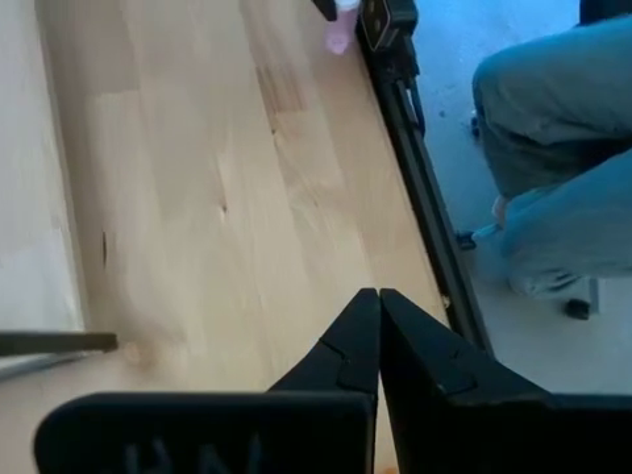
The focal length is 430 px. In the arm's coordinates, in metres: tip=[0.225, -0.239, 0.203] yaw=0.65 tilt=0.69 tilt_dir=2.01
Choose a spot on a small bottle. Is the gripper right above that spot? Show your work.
Small bottle: pixel (340, 32)
Where the gripper would land: (301, 360)
Offset right in the picture ≈ 0.020 m
Offset up in the picture ≈ 0.254 m
Picture right, in the arm's axes = (cos(yaw), sin(yaw)) = (cos(0.65), sin(0.65)) = (0.796, 0.605)
Picture up, in the arm's axes = (-sin(yaw), cos(yaw)) = (-0.605, 0.796)
Move = offset right * picture right + offset up * picture up = 0.020 * (0.796, 0.605) + 0.254 * (-0.605, 0.796) = (-0.138, 0.214) m
Target = tip + move = (0.225, -0.239) + (-0.138, 0.214) = (0.087, -0.025) m
Length of the move = sqrt((-0.138)^2 + 0.214^2) = 0.255 m
Lined up (within 0.02 m)? 0.255 >= 0.02, so no
